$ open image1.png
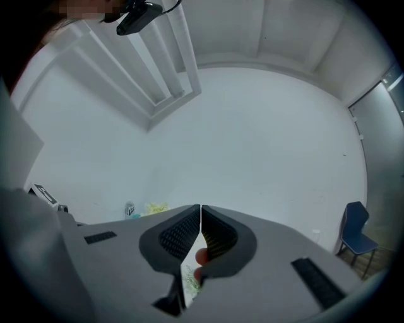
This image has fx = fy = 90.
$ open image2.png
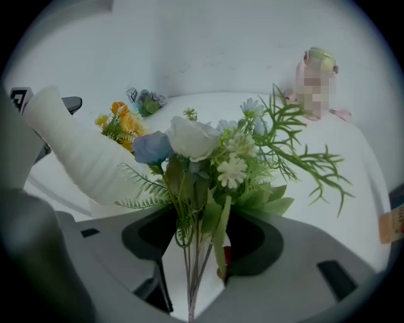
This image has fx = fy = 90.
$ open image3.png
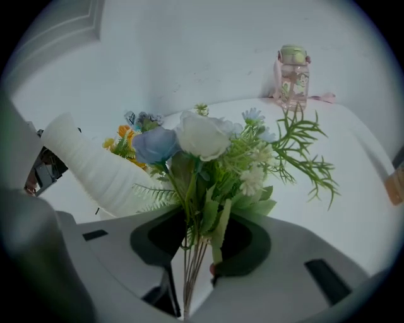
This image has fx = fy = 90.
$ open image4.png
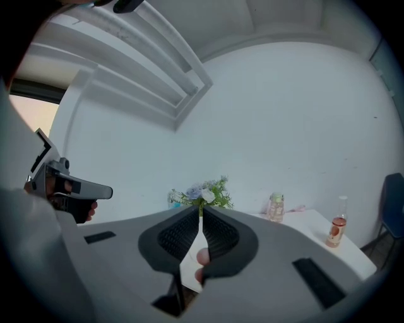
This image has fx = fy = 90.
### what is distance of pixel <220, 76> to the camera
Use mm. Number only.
837

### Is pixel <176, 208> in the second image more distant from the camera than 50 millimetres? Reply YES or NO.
YES

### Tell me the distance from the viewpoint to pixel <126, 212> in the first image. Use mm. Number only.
564

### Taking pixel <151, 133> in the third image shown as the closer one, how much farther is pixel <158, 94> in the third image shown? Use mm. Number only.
392

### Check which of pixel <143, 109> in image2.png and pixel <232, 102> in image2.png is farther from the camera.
pixel <143, 109> in image2.png

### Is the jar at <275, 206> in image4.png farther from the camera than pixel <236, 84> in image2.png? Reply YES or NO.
YES

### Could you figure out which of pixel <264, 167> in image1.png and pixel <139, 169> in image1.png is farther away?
pixel <139, 169> in image1.png

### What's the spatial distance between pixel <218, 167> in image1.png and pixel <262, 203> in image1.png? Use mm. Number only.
422

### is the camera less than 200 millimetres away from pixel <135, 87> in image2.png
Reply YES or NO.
NO

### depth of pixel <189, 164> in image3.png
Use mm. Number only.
88

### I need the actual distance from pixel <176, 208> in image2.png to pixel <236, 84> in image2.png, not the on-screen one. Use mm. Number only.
449

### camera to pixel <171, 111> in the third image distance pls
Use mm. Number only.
547

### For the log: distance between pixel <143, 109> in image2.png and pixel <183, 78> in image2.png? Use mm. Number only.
252

